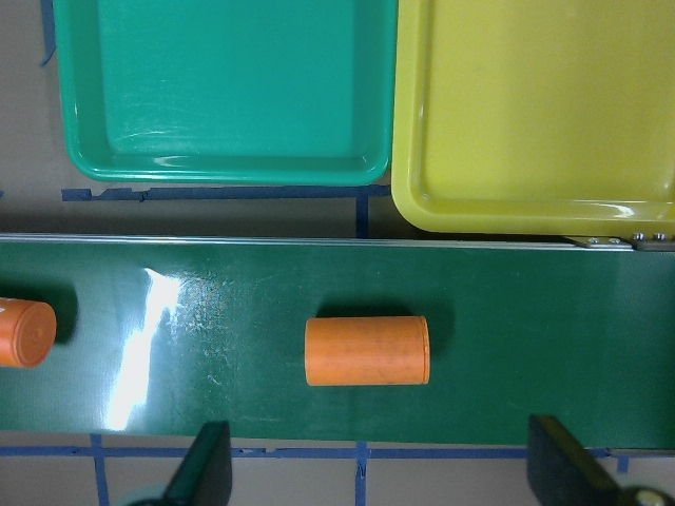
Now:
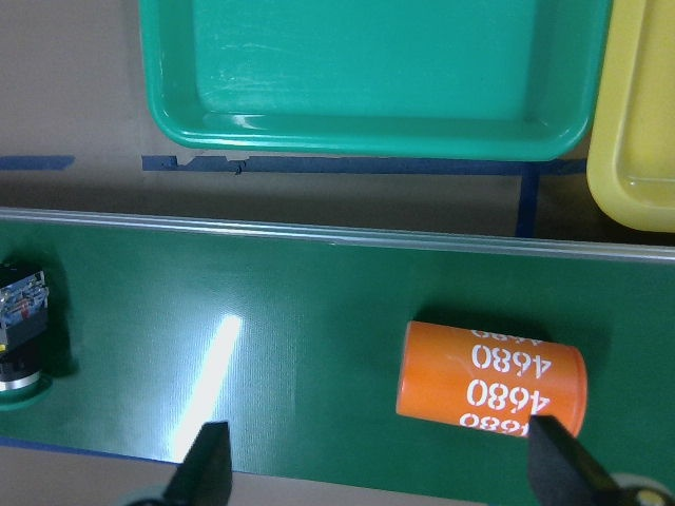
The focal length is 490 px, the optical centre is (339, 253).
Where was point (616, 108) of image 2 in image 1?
[405, 148]
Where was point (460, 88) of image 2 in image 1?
[306, 135]
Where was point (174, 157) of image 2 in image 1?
[89, 190]
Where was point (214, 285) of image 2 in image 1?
[120, 283]
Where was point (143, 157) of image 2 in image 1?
[63, 190]
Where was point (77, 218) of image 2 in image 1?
[8, 237]
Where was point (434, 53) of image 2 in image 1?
[285, 110]
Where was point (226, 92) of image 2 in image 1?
[130, 138]
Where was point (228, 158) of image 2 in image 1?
[133, 189]
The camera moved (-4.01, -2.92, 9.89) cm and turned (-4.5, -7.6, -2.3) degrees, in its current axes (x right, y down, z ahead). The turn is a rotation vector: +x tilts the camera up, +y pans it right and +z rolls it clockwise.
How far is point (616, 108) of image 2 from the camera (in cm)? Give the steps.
Same point in image 1: (405, 148)
Lens distortion: small
Corrected for the turn = (405, 148) rotated by (4.5, 7.6, 2.3) degrees = (480, 108)
Parallax in x = 480 - 616 = -136 px
Pixels from centre = 480 - 339 = 141 px
Depth = (focal length * move right - pixels from centre * move ahead) / parallax = (490 * (-4.01) - 141 * 9.89) / (-136) = (-1964.9 - 1394.49) / (-136) = -3359.39 / (-136) = 24.7 cm
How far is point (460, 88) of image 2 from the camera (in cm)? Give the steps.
Same point in image 1: (306, 135)
Lens distortion: small
Corrected for the turn = (306, 135) rotated by (4.5, 7.6, 2.3) degrees = (377, 93)
Parallax in x = 377 - 460 = -83 px
Pixels from centre = 377 - 339 = 38 px
Depth = (focal length * move right - pixels from centre * move ahead) / parallax = (490 * (-4.01) - 38 * 9.89) / (-83) = (-1964.9 - 375.82) / (-83) = -2340.72 / (-83) = 28.2 cm
